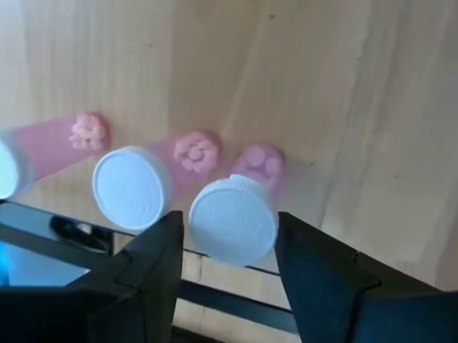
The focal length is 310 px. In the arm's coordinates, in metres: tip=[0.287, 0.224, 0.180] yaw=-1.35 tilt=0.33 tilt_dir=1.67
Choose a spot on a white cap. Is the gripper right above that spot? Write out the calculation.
White cap: pixel (233, 213)
Spot straight below the gripper: (234, 227)
Offset right in the image ~ 0.004 m
Offset up in the image ~ 0.013 m
Image right, in the arm's axes = (cos(yaw), sin(yaw)) = (cos(-1.35), sin(-1.35)) = (0.219, -0.976)
Image up, in the arm's axes = (-sin(yaw), cos(yaw)) = (0.976, 0.219)
Move = offset right * image right + offset up * image up = 0.004 * (0.219, -0.976) + 0.013 * (0.976, 0.219) = (0.014, -0.001) m
New position = tip + move = (0.287, 0.224) + (0.014, -0.001) = (0.301, 0.223) m
Distance to move = sqrt(0.014**2 + (-0.001)**2) = 0.014 m
Lined up (within 0.02 m)? 0.014 < 0.02, so yes
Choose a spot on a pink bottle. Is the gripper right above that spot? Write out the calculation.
Pink bottle: pixel (10, 157)
Spot straight below the gripper: (234, 227)
Offset right in the image ~ -0.078 m
Offset up in the image ~ 0.024 m
Image right, in the arm's axes = (cos(yaw), sin(yaw)) = (cos(-1.35), sin(-1.35)) = (0.219, -0.976)
Image up, in the arm's axes = (-sin(yaw), cos(yaw)) = (0.976, 0.219)
Move = offset right * image right + offset up * image up = -0.078 * (0.219, -0.976) + 0.024 * (0.976, 0.219) = (0.006, 0.081) m
New position = tip + move = (0.287, 0.224) + (0.006, 0.081) = (0.293, 0.305) m
Distance to move = sqrt(0.006**2 + 0.081**2) = 0.081 m
Lined up (within 0.02 m)? 0.081 >= 0.02, so no
